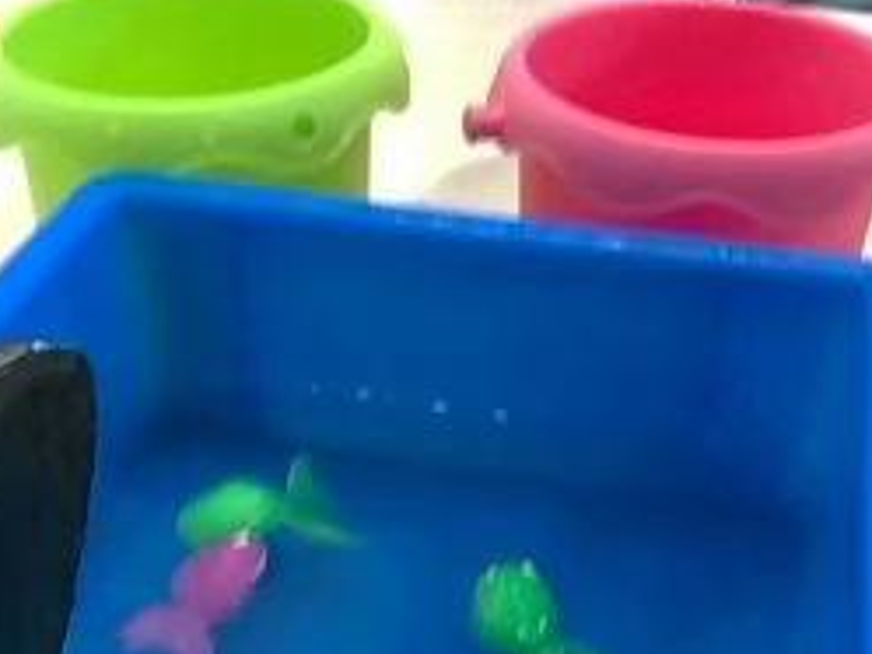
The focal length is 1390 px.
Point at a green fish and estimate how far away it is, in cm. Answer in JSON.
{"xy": [243, 508], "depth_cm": 32.7}
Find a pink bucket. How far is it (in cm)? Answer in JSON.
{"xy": [754, 152], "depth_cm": 33.4}
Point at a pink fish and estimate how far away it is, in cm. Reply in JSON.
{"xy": [211, 585], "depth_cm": 30.6}
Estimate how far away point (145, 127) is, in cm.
34.0
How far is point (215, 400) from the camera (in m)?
0.354
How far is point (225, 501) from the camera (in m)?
0.329
